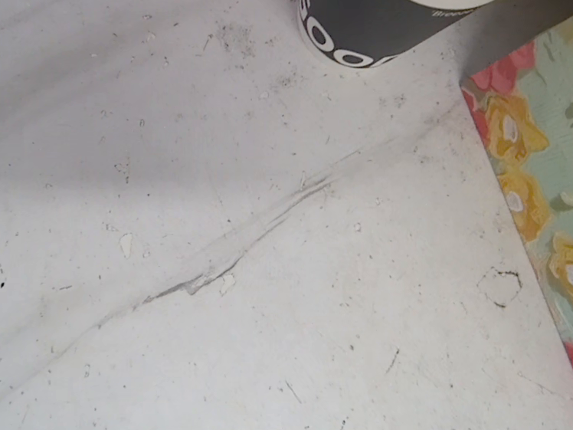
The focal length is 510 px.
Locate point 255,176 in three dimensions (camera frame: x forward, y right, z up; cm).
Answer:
(28.1, -1.9, 2.0)

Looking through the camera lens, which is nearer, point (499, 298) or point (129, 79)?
point (129, 79)

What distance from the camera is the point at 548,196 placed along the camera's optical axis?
11.56 inches

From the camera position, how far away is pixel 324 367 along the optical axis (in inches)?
11.08

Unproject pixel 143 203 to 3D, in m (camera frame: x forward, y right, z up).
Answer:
(0.263, -0.077, 0.006)

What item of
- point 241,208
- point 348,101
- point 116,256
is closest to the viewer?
point 116,256

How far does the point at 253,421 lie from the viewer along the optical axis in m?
0.27

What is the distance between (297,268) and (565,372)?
0.506 ft

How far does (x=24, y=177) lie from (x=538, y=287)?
0.28 metres

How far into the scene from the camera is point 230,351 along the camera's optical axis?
10.56 inches

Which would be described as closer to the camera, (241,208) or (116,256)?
(116,256)

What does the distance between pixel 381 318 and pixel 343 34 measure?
13.8 cm

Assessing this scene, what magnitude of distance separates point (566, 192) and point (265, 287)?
150 millimetres

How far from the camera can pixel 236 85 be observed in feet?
0.93

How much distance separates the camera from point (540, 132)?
0.28 meters

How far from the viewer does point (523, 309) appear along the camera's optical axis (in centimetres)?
31.6

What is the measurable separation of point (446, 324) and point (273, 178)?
0.12 m

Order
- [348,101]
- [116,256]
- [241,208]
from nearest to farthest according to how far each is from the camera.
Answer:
[116,256], [241,208], [348,101]

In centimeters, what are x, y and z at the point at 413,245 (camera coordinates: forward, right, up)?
(30.2, 6.4, -1.5)

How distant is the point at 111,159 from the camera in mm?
260

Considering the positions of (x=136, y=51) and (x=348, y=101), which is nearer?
(x=136, y=51)

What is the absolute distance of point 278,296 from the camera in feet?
0.91

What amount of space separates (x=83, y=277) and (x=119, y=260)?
0.065ft
